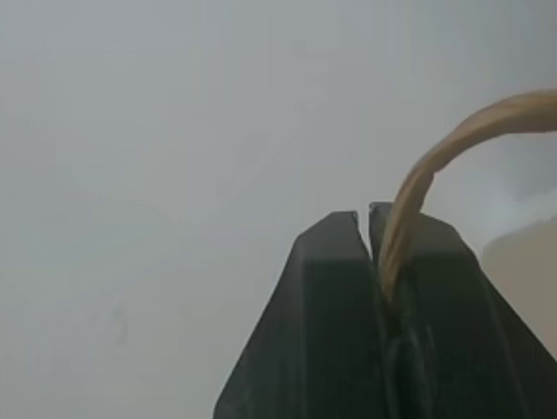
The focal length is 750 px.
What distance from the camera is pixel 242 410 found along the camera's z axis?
2.61 inches

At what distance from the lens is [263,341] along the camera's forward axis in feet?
0.23

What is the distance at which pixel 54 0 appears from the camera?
0.78 m

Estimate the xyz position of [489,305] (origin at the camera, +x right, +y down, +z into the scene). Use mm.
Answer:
(20, 9, 71)

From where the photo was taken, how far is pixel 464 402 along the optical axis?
6.2 cm

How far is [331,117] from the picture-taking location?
33.43 inches

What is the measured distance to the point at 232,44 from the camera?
2.714ft

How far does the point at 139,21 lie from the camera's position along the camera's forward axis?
2.615 ft

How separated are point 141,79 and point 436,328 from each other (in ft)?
2.44

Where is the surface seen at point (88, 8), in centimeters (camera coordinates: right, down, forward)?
(-19.6, -20.9, 78.7)

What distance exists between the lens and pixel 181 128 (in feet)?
2.55

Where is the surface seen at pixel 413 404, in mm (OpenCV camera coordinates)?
(12, 17, 65)

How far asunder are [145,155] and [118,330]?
0.625ft

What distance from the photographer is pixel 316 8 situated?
35.26 inches
